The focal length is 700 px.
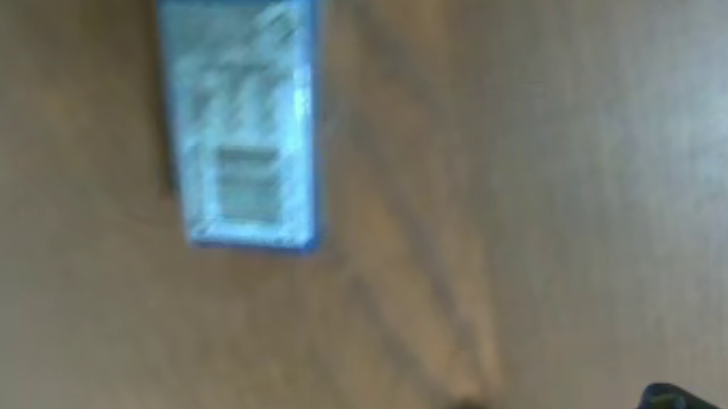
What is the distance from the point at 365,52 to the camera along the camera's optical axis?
19.0 centimetres

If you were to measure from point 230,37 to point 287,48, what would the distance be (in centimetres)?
1.5

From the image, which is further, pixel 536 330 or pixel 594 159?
pixel 536 330

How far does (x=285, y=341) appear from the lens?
242 millimetres

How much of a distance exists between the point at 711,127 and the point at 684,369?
82 millimetres

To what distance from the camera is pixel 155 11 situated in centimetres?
19.0

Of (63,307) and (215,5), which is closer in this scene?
(215,5)

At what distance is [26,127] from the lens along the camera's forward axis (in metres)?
0.212

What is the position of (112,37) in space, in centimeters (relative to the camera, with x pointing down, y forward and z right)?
(-4.9, 19.5, -7.4)

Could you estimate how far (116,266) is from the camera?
0.770 ft

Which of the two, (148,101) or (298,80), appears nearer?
(298,80)

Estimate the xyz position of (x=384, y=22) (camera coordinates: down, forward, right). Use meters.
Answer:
(-0.049, 0.186, 0.005)

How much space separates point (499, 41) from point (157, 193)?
114mm

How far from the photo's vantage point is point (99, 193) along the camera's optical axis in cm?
22.1

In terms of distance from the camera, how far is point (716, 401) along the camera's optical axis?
235 mm

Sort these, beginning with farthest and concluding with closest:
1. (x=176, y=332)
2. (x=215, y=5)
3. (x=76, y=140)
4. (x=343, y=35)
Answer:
(x=176, y=332)
(x=76, y=140)
(x=343, y=35)
(x=215, y=5)

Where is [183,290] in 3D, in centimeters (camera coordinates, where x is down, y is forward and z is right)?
(3.0, 23.7, -6.3)

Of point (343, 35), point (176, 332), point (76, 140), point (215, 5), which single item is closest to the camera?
point (215, 5)

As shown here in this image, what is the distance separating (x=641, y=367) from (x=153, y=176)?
16.6 cm

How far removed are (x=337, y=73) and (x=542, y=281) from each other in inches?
3.53

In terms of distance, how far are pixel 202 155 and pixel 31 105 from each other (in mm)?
68

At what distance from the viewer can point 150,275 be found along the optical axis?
23.5cm

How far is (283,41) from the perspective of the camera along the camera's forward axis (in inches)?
6.68
